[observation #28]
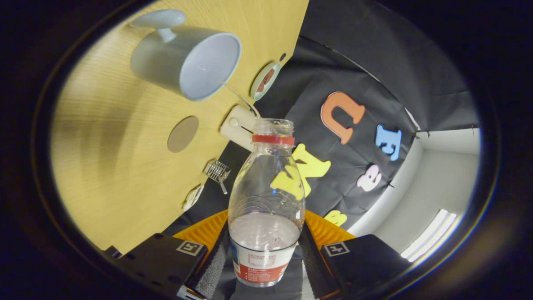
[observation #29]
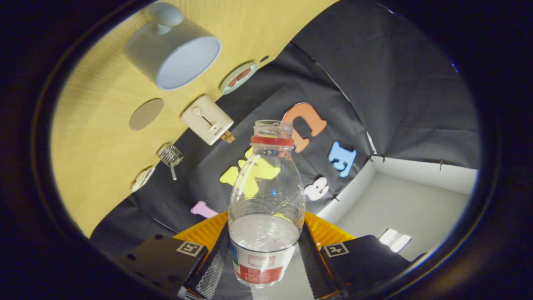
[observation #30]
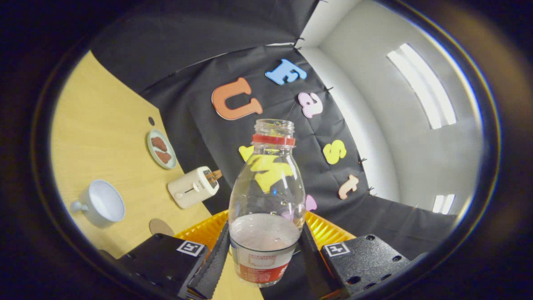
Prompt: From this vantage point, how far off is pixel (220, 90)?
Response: Relative to the camera, pixel (220, 90) sits at a depth of 86.0 centimeters.

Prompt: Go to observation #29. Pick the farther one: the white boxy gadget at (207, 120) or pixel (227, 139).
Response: As for the white boxy gadget at (207, 120) and pixel (227, 139), the farther away is pixel (227, 139).

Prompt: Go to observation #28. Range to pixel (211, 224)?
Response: Pixel (211, 224) is at a depth of 9.9 centimeters.

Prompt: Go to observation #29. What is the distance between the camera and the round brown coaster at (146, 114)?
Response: Looking through the camera, the round brown coaster at (146, 114) is about 21.3 centimeters away.

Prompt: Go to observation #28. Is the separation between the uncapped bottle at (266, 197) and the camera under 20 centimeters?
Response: yep

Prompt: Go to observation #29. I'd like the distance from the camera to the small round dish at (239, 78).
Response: From the lens, the small round dish at (239, 78) is about 49.2 centimeters away.

